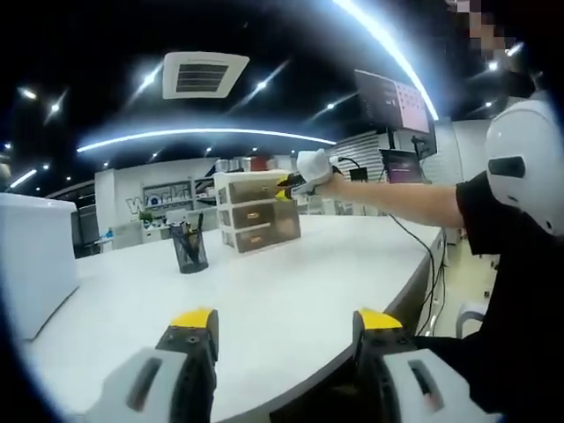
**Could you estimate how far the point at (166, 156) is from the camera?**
roughly 427.7 cm

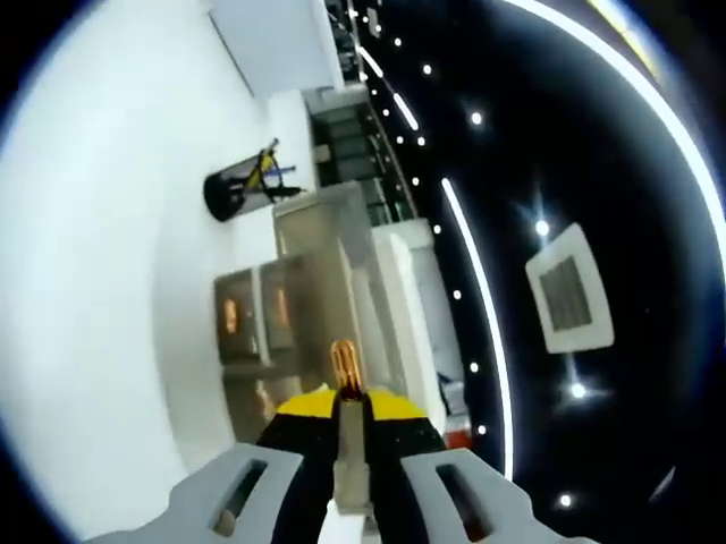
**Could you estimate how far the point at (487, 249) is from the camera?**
roughly 332.5 cm

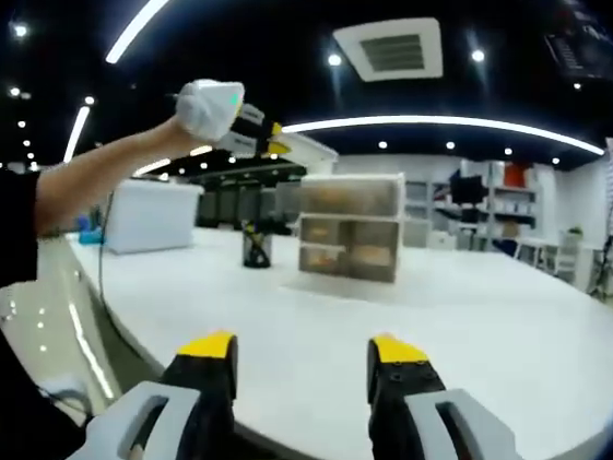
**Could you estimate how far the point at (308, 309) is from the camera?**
roughly 33.8 cm

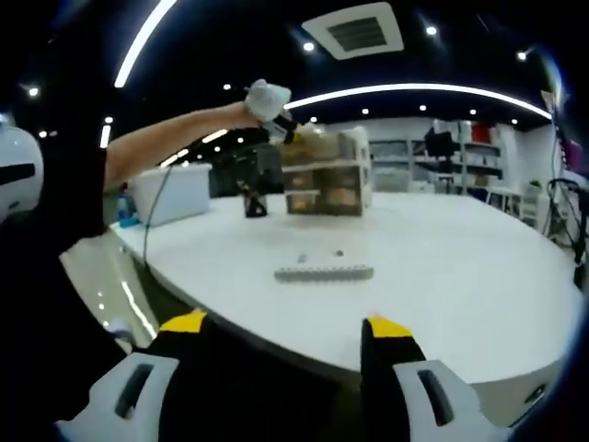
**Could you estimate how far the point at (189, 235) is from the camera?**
roughly 49.7 cm

